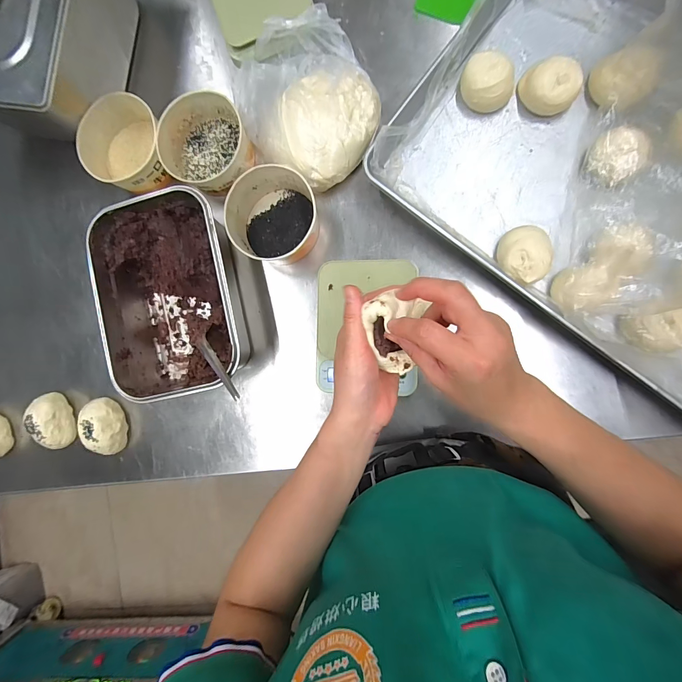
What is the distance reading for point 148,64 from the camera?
576mm

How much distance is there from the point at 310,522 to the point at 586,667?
202 mm

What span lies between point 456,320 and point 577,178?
1.294ft

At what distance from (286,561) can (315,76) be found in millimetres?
585

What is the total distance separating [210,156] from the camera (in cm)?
51.1

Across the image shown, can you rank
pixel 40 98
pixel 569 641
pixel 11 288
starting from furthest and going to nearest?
pixel 11 288 > pixel 40 98 > pixel 569 641

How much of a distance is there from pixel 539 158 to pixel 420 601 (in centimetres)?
54.8

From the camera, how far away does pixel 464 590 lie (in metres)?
0.196

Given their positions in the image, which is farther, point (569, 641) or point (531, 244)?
point (531, 244)

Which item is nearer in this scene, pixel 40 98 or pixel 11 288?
pixel 40 98

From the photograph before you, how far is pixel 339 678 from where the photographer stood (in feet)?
0.571

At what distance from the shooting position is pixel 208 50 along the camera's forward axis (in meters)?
0.641

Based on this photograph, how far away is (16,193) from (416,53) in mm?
682

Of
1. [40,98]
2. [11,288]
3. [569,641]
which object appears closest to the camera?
[569,641]

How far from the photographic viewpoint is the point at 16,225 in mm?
558

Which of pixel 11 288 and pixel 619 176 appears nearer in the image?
pixel 619 176

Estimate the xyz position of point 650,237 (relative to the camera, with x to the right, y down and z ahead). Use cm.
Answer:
(36.4, -12.3, 39.9)

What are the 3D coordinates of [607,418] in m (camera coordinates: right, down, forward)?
(0.368, 0.106, 0.472)

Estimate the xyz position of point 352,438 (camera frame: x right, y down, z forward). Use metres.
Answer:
(0.009, 0.086, 0.294)

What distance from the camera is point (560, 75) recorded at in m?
0.432

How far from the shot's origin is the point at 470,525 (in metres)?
0.240

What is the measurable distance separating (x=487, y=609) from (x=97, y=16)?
0.799 metres

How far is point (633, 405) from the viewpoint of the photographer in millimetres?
440
